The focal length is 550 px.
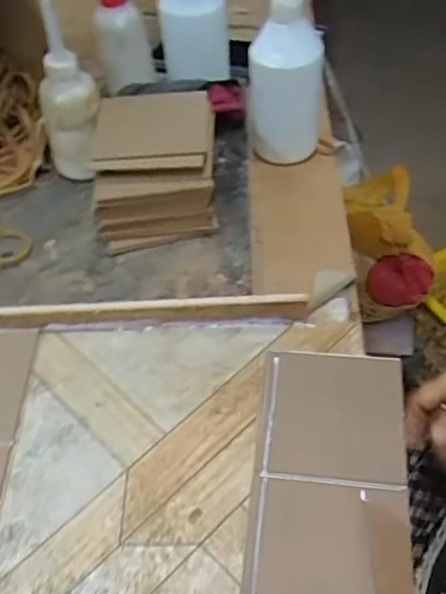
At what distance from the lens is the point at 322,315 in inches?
19.13

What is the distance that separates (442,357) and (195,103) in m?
0.72

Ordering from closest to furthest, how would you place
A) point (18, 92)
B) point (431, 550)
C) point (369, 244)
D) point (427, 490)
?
point (431, 550) → point (427, 490) → point (18, 92) → point (369, 244)

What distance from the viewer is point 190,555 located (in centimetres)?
34.9

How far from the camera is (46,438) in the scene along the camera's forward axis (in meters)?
0.41

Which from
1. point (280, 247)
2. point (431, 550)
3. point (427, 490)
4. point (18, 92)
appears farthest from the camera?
point (18, 92)

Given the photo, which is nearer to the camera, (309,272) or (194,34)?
(309,272)

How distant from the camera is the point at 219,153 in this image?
0.63 m

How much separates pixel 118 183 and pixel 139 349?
0.15 meters

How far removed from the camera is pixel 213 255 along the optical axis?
1.720 feet

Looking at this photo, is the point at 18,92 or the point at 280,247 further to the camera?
the point at 18,92

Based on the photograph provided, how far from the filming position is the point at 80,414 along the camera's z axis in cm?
42.6

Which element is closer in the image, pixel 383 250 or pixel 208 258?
pixel 208 258

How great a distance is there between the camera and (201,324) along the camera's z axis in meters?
0.47

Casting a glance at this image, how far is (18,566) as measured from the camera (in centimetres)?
35.0

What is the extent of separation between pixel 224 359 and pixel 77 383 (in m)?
0.12

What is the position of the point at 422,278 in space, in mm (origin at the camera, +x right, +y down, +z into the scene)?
(300, -26, 838)

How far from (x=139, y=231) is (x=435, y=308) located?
0.69 metres

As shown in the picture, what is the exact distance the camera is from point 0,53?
60.8 cm

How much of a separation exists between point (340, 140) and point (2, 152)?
2.017 feet

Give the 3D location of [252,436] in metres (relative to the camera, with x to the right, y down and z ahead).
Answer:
(0.022, 0.105, 0.407)

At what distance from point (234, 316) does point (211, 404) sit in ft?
0.27

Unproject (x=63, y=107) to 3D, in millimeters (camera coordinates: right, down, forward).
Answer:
(-152, -177, 553)
